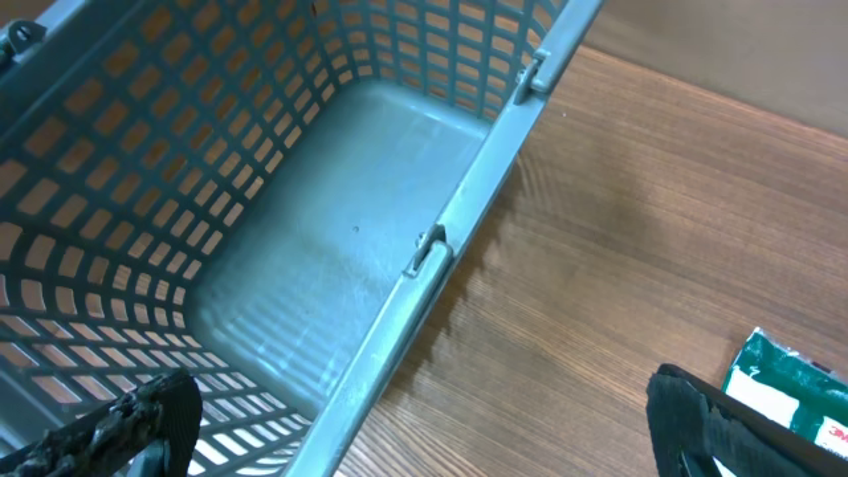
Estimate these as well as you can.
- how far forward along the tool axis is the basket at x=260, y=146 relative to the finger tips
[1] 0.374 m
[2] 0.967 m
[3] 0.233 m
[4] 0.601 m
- [1]
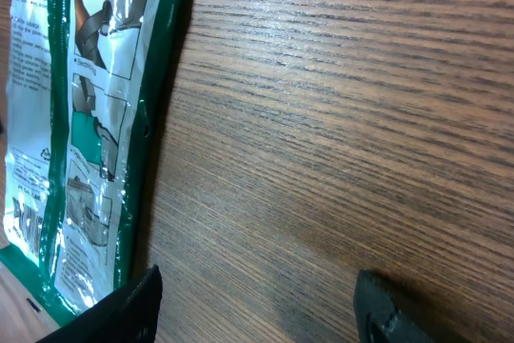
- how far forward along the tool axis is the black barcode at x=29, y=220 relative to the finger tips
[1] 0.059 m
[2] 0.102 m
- [2]
